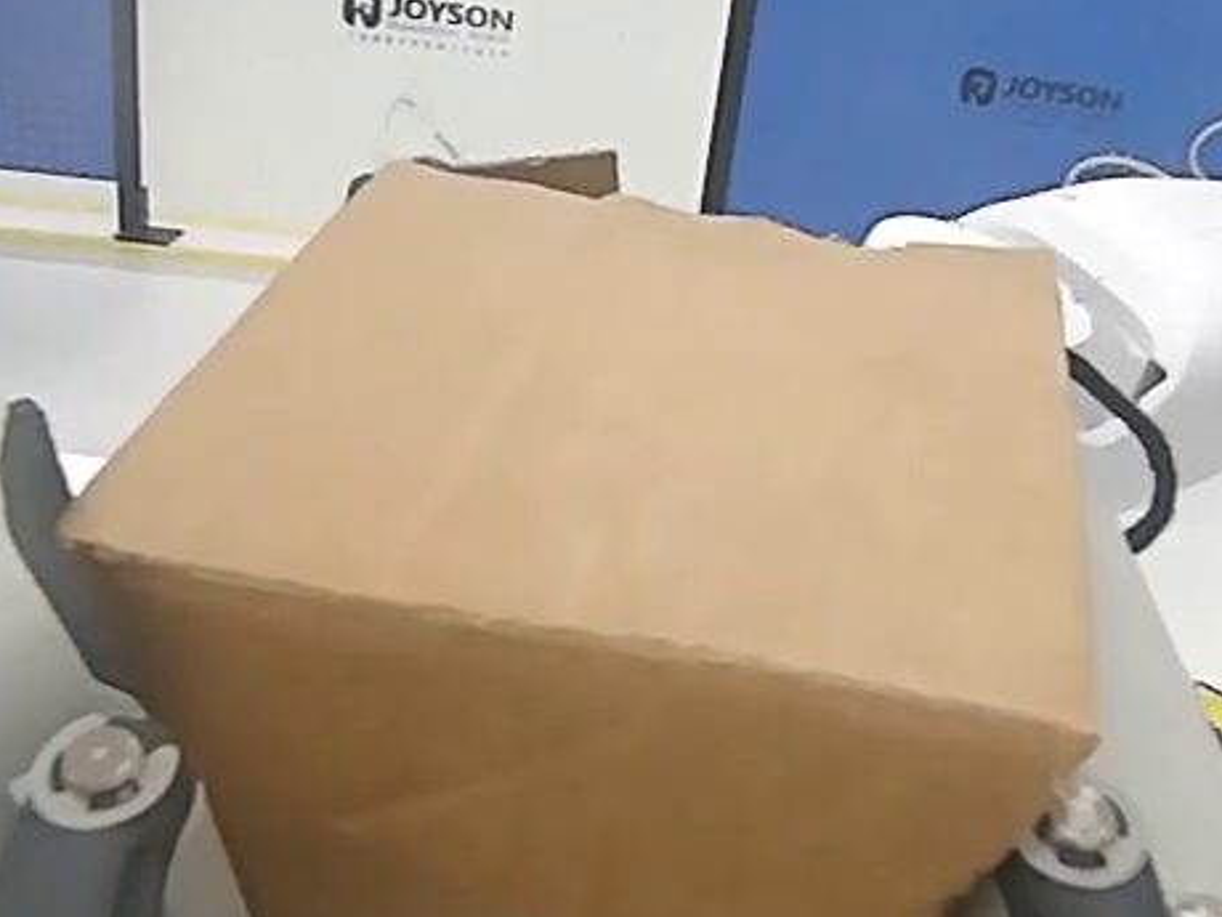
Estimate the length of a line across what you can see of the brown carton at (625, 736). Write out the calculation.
Real span ≈ 6.7 cm
Edges: (140, 668), (1045, 796)
Apparent span = √((1045 - 140)² + (796 - 668)²) = 914 px
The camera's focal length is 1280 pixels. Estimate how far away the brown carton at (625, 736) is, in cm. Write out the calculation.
Distance from the camera = focal length × real span / apparent span = 1280 × 6.7 / 914 = 9.4 cm
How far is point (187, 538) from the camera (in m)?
0.093
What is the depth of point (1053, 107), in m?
3.042
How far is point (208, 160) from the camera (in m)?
3.160
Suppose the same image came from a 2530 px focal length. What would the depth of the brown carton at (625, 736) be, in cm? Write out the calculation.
Distance from the camera = focal length × real span / apparent span = 2530 × 6.7 / 914 = 18.5 cm
